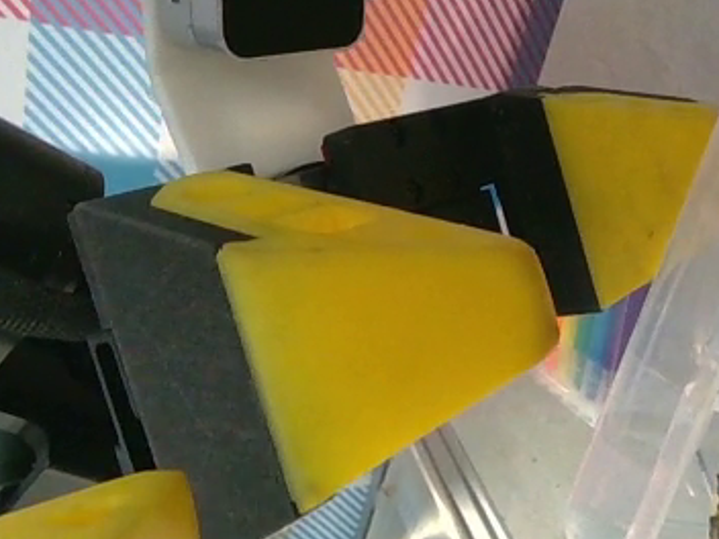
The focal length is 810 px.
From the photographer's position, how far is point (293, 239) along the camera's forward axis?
0.10 metres

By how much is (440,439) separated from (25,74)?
0.43 metres

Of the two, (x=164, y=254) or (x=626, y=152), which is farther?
(x=626, y=152)

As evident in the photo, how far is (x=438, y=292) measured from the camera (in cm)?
9.7

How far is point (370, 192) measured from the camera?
7.37 inches

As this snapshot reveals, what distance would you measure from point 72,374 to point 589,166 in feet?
0.53

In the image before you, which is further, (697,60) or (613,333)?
(613,333)

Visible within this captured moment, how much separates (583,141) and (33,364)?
0.540 ft

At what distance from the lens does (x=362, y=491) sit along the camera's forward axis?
83.6cm

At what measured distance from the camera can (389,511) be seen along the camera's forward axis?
0.80 metres

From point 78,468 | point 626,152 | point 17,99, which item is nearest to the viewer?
point 626,152

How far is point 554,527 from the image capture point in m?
0.53

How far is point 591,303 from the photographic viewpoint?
0.673 feet

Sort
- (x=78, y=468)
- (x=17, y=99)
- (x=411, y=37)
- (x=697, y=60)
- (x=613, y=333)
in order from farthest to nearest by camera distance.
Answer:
(x=411, y=37), (x=17, y=99), (x=613, y=333), (x=697, y=60), (x=78, y=468)

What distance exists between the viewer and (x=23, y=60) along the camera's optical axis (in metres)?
0.53

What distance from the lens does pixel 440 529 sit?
0.69 meters

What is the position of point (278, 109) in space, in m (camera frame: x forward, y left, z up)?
(0.187, 0.018, 0.037)

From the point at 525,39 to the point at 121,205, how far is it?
54.7cm

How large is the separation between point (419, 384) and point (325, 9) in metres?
0.11

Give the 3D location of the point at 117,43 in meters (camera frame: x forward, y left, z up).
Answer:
(0.535, 0.158, 0.149)

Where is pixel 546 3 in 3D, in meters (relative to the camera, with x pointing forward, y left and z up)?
(0.601, -0.145, 0.208)

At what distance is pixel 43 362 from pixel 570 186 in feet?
0.52
